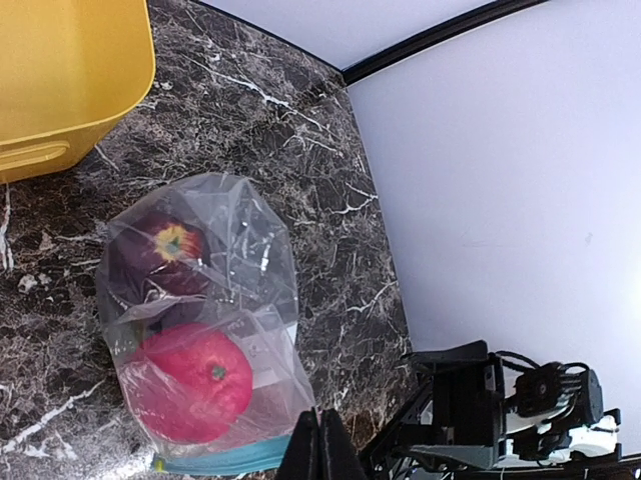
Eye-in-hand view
What's the depth to the spot at (419,92) in m? Reply in plain English.
Close to 0.693 meters.
What's the depth to the spot at (536,371) in m? Reply in plain English.
Close to 0.212 meters.
What's the depth to the spot at (445,248) in m? Reply in plain English.
Close to 0.689 meters.
What's the depth to the spot at (140,190) in m? Reply in plain English.
Close to 0.296 meters.
What's the depth to the spot at (135,103) in m? Reply in plain English.
Close to 0.179 meters.
What's the depth to the spot at (433,334) in m? Reply in plain English.
Close to 0.710 meters.
How far back from the lens is the spot at (566,134) in m? Reply in plain English.
The depth is 0.512 meters.
